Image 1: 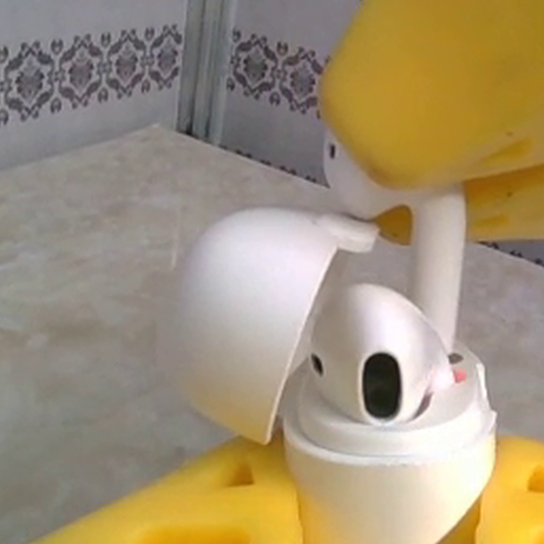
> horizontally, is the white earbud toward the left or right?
Right
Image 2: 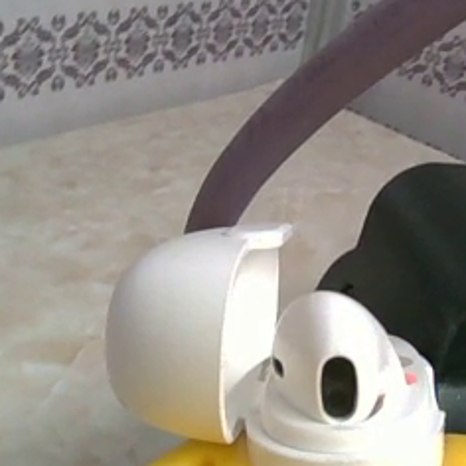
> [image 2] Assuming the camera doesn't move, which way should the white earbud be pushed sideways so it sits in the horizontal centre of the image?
Left
